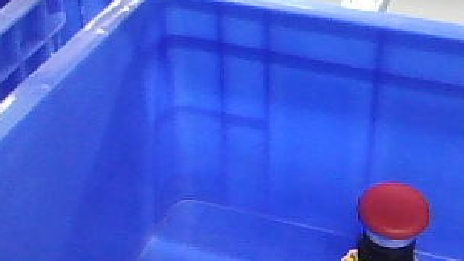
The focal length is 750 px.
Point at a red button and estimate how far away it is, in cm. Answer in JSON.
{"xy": [394, 212], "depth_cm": 38.8}
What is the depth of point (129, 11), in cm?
39.9
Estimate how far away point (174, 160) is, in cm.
47.7
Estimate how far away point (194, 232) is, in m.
0.479
